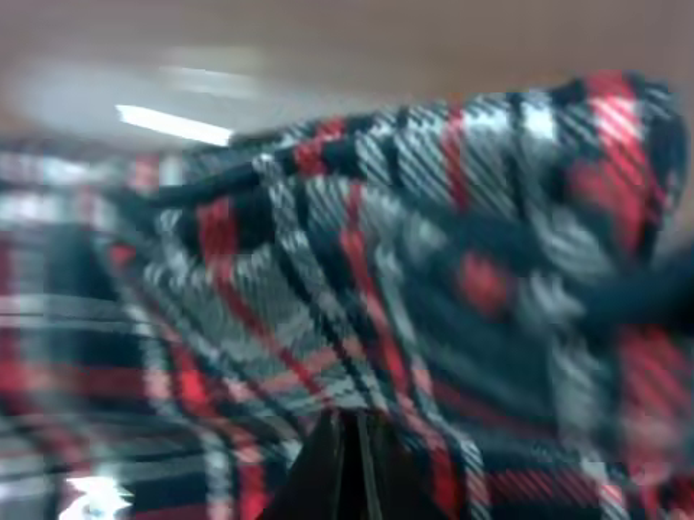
Let me know the depth of the spot at pixel (x=6, y=395). (in inches) Leave out the unit.
8.2

Am I right that the spot at pixel (x=88, y=74) is closer to the camera than the spot at pixel (x=474, y=312), or not?
no

Say whether the spot at pixel (x=580, y=74) is located less than 20 inches from the camera that shot this.
yes

From the viewpoint of this shot, is the spot at pixel (x=448, y=130) under 10 inches away?
yes

Distance from camera to the spot at pixel (x=612, y=332): does it exceed 3 inches?
yes

